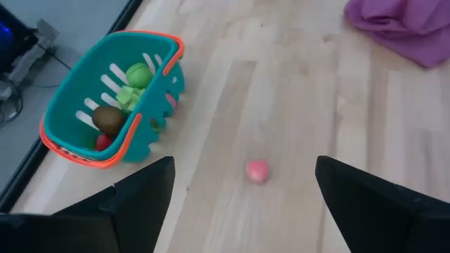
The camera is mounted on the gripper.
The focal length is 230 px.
Would the green ball at pixel (139, 76) remain out ahead of the end effector after it moves 20 cm forward?
yes
how far sideways is the green ball at pixel (139, 76) from the tool tip
[centimetres]
left 17.0
Which way to the small red ball at pixel (258, 172) from the tool tip, left or right?
right
In this wrist-cam shot, should you move up or down to point straight at the small red ball at pixel (258, 172)?
down
